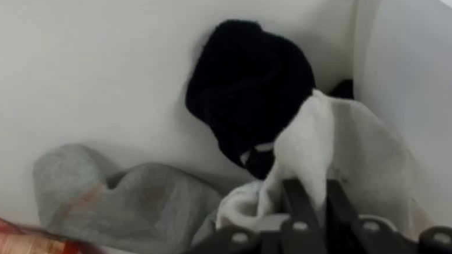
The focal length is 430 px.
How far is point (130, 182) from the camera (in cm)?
24.4
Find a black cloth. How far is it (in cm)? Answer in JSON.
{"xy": [249, 87], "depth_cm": 21.8}
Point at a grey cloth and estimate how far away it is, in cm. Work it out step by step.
Position in the image: (141, 210)
Endpoints: (112, 247), (131, 168)
Size in pixels = sqrt((131 - 112)^2 + (247 - 168)^2) = 81 px
Physical size: about 4.6 cm
Depth = focal length * physical size / size in pixels = 430 * 4.6 / 81 = 24.4 cm
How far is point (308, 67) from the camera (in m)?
0.222
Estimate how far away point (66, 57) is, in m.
0.225
